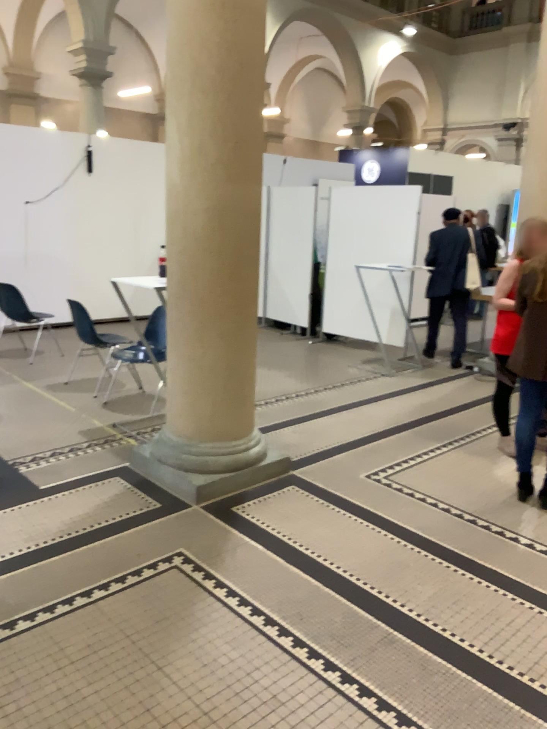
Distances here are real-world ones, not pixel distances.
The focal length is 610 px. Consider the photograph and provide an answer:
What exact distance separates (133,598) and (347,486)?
154 cm

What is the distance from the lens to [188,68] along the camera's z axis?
10.1 ft

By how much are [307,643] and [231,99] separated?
2557mm

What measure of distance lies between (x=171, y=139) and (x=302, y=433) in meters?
2.23

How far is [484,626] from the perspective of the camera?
245 centimetres

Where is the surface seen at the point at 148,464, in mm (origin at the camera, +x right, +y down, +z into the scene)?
(-745, 599, 3600)

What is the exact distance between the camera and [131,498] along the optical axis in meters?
3.38

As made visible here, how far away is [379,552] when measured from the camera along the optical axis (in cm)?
296

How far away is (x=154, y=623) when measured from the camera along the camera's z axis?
7.82ft

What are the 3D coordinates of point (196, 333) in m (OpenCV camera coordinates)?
(-0.43, -0.16, 3.38)

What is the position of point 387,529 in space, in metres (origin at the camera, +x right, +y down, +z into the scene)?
(0.59, 0.87, 3.18)

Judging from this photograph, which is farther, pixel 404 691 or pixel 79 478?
pixel 79 478

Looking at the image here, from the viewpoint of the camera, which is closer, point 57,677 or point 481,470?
point 57,677

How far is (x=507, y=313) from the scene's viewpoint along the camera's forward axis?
3928 millimetres

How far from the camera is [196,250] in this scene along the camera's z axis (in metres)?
3.27

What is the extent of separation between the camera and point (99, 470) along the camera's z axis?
3719 millimetres

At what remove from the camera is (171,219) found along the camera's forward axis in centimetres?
326

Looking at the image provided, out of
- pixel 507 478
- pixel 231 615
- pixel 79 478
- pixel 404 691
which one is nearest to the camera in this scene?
pixel 404 691

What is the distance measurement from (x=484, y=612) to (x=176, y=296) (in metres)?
2.15

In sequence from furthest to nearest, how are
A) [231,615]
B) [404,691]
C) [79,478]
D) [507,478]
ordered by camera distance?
[507,478]
[79,478]
[231,615]
[404,691]

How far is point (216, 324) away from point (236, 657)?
1.74 meters

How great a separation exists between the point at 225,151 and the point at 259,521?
1938 millimetres

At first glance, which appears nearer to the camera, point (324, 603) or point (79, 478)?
point (324, 603)
